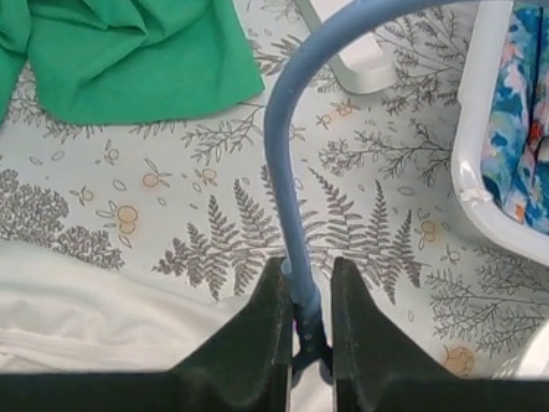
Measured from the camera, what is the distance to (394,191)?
36.2cm

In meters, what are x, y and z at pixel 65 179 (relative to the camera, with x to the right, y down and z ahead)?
(-0.118, -0.015, 0.336)

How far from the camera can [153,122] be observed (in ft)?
1.158

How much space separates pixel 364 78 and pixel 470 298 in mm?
151

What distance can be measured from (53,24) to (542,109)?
0.288 m

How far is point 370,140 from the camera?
0.370 metres

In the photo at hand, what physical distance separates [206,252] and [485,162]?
16.2cm

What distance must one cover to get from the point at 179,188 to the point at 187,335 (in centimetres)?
8.7

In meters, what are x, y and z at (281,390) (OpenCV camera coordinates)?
(0.001, 0.022, 0.069)

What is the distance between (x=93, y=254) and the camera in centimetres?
32.6

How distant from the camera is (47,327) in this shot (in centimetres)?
30.7

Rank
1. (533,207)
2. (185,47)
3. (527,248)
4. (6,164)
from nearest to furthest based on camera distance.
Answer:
(527,248)
(533,207)
(6,164)
(185,47)

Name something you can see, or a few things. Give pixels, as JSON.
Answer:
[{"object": "hanger", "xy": [279, 122]}]

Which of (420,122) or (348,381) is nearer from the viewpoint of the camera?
(348,381)

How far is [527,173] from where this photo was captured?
1.045 ft

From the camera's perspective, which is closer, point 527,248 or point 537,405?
point 537,405

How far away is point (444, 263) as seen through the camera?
0.352 m

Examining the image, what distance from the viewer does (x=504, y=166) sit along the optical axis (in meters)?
0.293
